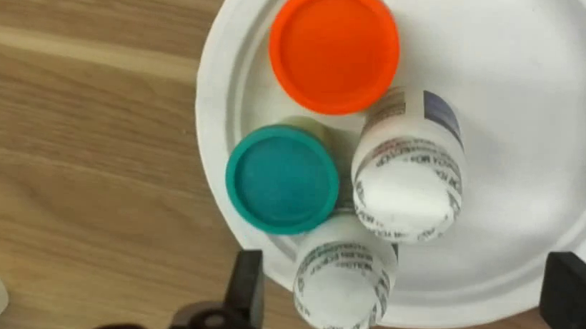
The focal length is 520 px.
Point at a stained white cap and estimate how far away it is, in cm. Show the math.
Location: (406, 177)
Edges: (354, 189), (462, 189)
Span in pixels = 462 − 354 = 108 px
True span ≈ 3.9 cm
Depth = focal length × true span ÷ span in pixels = 520 × 3.9 ÷ 108 = 18.8 cm
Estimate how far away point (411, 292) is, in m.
0.294
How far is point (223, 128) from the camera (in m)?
0.264
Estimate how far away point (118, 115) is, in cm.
29.3
